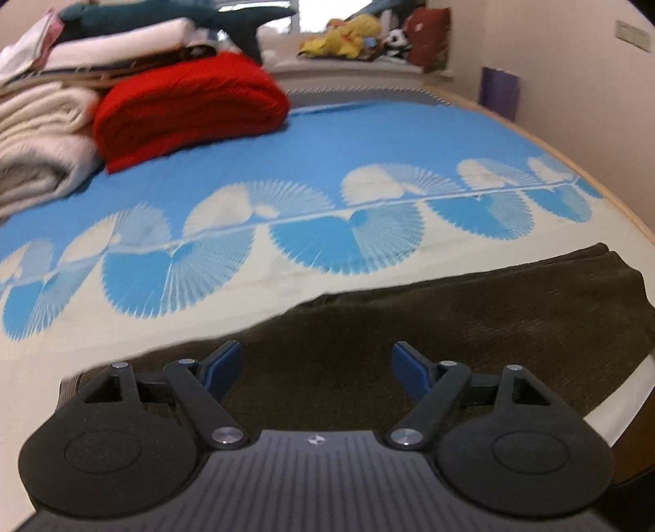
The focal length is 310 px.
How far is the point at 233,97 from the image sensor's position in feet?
2.291

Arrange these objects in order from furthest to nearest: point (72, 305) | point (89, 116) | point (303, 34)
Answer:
1. point (303, 34)
2. point (89, 116)
3. point (72, 305)

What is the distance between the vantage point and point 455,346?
31.9 cm

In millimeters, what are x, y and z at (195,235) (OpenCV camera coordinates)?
(-221, -64, 499)

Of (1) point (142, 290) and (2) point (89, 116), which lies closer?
(1) point (142, 290)

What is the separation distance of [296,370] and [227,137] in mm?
748

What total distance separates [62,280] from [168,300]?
27.1 centimetres

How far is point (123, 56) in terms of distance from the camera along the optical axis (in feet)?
1.875

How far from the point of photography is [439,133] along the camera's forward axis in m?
0.850

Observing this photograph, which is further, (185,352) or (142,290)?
(142,290)

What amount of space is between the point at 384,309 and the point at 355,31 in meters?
1.541

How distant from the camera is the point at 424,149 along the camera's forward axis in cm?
75.0

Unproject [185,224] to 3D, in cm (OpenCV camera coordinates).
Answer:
(-25.2, -8.9, 52.2)

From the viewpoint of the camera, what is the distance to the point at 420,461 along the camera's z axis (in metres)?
0.051

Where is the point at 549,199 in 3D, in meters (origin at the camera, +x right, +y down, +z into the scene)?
(0.576, -0.182, 0.596)

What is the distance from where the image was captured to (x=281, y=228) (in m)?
0.509

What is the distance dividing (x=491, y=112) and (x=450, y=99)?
0.848 ft

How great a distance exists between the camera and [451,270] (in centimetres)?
43.3

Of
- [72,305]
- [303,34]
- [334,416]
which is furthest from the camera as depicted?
[303,34]

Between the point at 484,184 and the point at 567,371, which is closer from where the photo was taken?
the point at 567,371

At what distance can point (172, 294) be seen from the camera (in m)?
0.403

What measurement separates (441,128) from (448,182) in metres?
0.402

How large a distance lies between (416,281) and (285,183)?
352 millimetres
